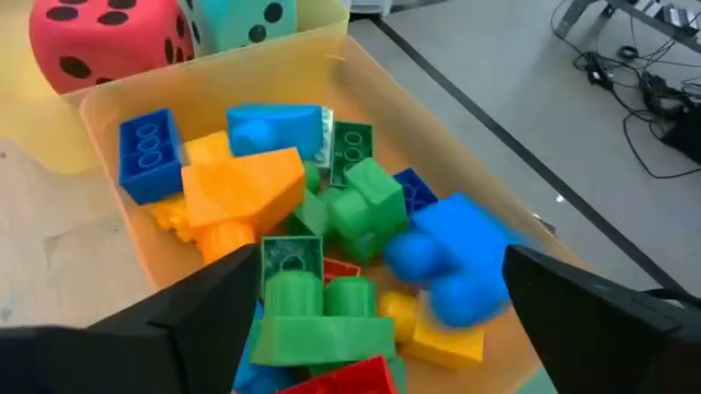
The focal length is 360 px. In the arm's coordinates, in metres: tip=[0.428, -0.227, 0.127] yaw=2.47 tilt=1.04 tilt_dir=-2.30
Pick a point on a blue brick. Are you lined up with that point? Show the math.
Blue brick: pixel (455, 261)
Where the gripper would land, going straight down: (360, 330)
Error right in the picture ≈ 0.051 m
Error up in the picture ≈ 0.038 m
Picture right, in the arm's axes = (cos(yaw), sin(yaw)) = (cos(2.47), sin(2.47)) = (-0.783, 0.622)
Picture up, in the arm's axes = (-sin(yaw), cos(yaw)) = (-0.622, -0.783)
Move = error right * picture right + error up * picture up = 0.051 * (-0.783, 0.622) + 0.038 * (-0.622, -0.783) = (-0.064, 0.002) m
Target = tip + move = (0.428, -0.227) + (-0.064, 0.002) = (0.364, -0.225) m
Distance to move = sqrt((-0.064)^2 + 0.002^2) = 0.064 m
Lined up (within 0.02 m)? 0.064 >= 0.02, so no
